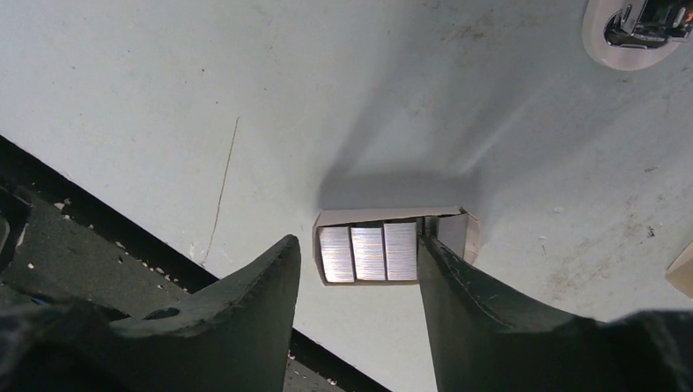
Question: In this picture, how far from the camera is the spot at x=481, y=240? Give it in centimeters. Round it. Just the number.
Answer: 15

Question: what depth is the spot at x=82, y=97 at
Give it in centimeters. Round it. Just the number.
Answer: 15

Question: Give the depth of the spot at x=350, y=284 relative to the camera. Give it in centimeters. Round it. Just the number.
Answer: 15

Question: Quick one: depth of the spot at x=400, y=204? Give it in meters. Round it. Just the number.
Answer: 0.15

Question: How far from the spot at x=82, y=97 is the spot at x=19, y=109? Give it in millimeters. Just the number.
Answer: 29

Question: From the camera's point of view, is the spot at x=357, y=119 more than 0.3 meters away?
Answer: no

